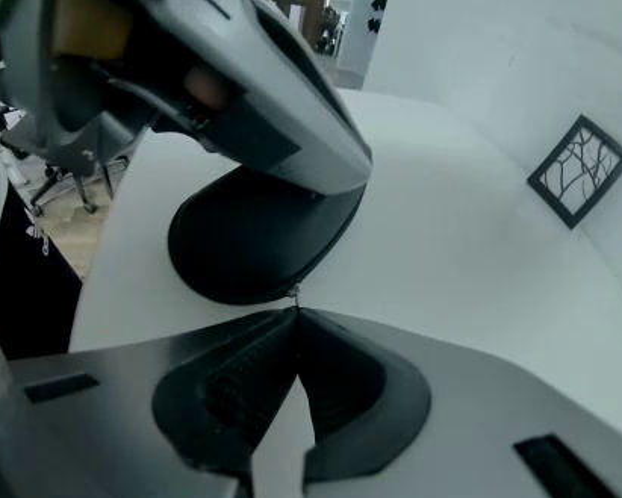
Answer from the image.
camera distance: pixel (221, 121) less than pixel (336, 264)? yep
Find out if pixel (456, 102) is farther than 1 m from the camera nope
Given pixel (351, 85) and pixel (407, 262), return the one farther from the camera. pixel (351, 85)
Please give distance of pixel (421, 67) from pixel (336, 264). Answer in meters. 0.672
